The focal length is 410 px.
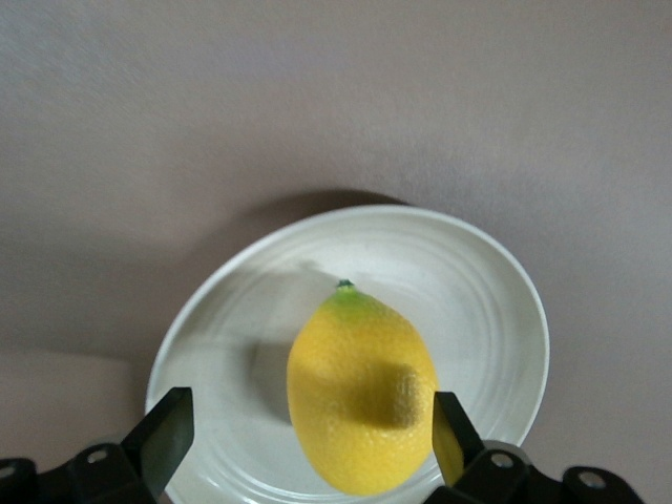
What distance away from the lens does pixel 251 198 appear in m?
0.179

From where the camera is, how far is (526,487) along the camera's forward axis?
3.84 inches

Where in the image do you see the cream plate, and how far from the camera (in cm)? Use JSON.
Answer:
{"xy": [483, 294], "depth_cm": 20.4}

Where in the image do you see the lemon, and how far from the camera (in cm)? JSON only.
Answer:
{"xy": [360, 393], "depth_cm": 14.9}

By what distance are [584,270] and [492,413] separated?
98 millimetres

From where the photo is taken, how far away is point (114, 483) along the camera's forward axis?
0.095 m

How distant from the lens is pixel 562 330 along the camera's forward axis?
0.243 meters

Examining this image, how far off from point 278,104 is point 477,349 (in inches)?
6.22

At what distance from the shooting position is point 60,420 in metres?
0.189

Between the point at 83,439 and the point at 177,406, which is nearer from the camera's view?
the point at 177,406

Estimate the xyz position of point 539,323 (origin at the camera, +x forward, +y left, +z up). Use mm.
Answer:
(206, -102, -34)

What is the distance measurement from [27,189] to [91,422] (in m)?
0.111

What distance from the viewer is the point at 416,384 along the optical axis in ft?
0.508

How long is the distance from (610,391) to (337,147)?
24.6cm

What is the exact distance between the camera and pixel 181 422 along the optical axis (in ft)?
0.461

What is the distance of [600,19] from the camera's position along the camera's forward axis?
19.1 cm

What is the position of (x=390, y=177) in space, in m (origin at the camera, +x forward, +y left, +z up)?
(0.190, -0.024, 0.037)

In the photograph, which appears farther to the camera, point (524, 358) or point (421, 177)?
point (524, 358)

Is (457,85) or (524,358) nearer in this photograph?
(457,85)
